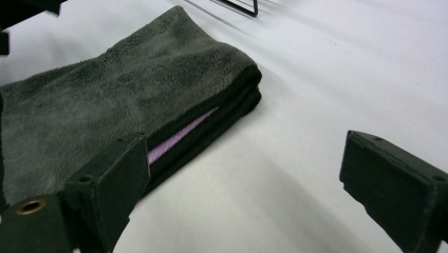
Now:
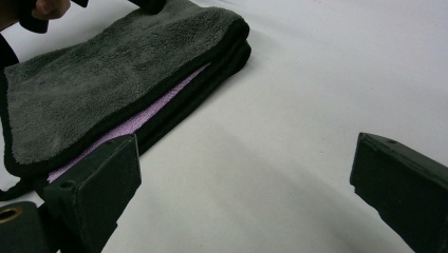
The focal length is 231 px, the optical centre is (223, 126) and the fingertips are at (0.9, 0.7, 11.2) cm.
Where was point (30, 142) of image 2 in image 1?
[22, 178]
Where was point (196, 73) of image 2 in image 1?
[202, 117]
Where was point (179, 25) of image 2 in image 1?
[187, 61]
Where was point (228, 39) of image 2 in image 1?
[238, 84]
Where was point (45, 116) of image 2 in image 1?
[41, 150]
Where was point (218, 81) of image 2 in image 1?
[224, 127]
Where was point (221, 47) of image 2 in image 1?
[230, 92]
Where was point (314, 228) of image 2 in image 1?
out of view
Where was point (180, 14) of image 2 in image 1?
[189, 44]
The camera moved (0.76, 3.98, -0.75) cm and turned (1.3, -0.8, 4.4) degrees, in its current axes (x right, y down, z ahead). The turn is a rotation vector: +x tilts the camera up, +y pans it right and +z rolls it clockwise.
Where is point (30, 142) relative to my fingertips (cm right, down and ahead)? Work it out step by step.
Same point in image 1: (22, 178)
Lens distortion: small
Corrected for the turn = (22, 178) rotated by (-1.3, 0.8, -4.4) degrees = (31, 198)
Parallax in y = 198 - 142 = 56 px
Pixels from centre = 198 - 126 = 72 px
Depth = (focal length * move down - pixels from centre * move ahead) / parallax = (231 * 3.98 - 72 * (-0.75)) / 56 = (919.38 - (-54)) / 56 = 973.38 / 56 = 17.4 cm
Right of the camera ≈ -14.8 cm
Down from the camera ≈ 1.3 cm
From the fingertips = (right, down, depth) - fingertips = (-14.8, 1.3, 17.4) - (0.9, 0.7, 11.2) = (-15.7, 0.6, 6.2) cm
Is that point where the fingertips would close? no
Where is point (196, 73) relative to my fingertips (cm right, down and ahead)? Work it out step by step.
Same point in image 1: (202, 117)
Lens distortion: small
Corrected for the turn = (202, 117) rotated by (-1.3, 0.8, -4.4) degrees = (205, 124)
Parallax in y = 124 - 73 = 51 px
Pixels from centre = 124 - 126 = -2 px
Depth = (focal length * move down - pixels from centre * move ahead) / parallax = (231 * 3.98 - (-2) * (-0.75)) / 51 = (919.38 - 1.5) / 51 = 917.88 / 51 = 18.0 cm
Right of the camera = (x - centre x) * depth / focal length = (196 - 223) * 18.0 / 231 = -2.1 cm
Down from the camera = (y - centre y) * depth / focal length = (73 - 126) * 18.0 / 231 = -4.1 cm
From the fingertips = (right, down, depth) - fingertips = (-2.1, -4.1, 18.0) - (0.9, 0.7, 11.2) = (-3.0, -4.8, 6.8) cm
Is that point where the fingertips would close? no
